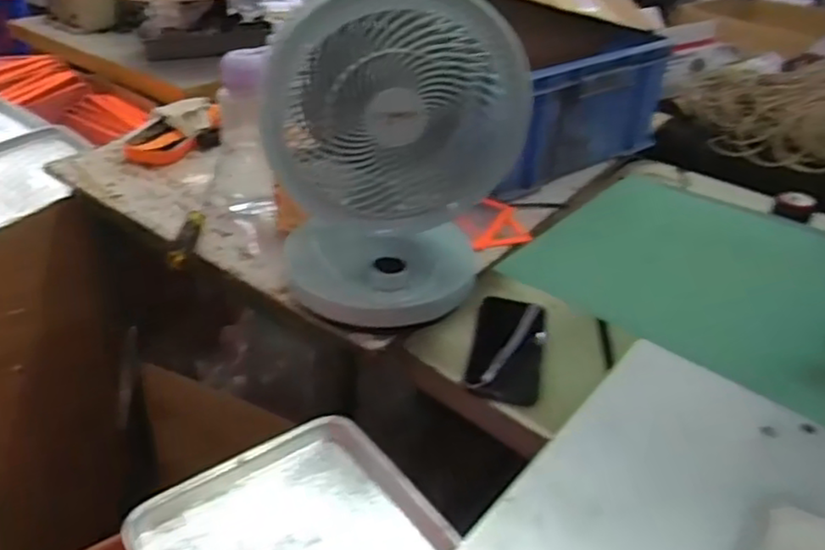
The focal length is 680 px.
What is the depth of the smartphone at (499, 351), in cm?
70.8
